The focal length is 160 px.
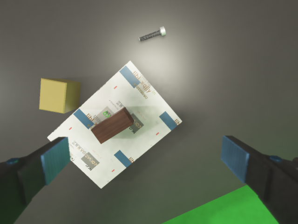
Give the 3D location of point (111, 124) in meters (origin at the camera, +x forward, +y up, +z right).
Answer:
(0.268, -0.020, -0.061)

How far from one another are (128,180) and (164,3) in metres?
0.345

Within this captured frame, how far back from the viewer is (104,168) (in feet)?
1.023

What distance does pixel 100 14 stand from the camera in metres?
0.284

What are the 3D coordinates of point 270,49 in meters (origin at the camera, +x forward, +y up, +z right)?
(0.300, 0.114, 0.223)

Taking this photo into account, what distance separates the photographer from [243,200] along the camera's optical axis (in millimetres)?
617

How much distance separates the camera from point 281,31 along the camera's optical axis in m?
0.295

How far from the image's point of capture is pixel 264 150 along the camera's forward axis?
339 mm

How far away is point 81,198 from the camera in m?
0.354

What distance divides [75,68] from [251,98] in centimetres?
34.0

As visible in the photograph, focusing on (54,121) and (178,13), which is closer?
(178,13)

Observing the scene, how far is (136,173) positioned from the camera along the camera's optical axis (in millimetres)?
345

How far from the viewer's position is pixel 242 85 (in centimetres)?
31.2

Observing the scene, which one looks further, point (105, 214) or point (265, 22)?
point (105, 214)

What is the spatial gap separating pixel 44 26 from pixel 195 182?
418mm

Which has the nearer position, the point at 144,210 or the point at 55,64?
the point at 55,64

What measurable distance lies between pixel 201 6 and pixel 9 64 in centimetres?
36.0
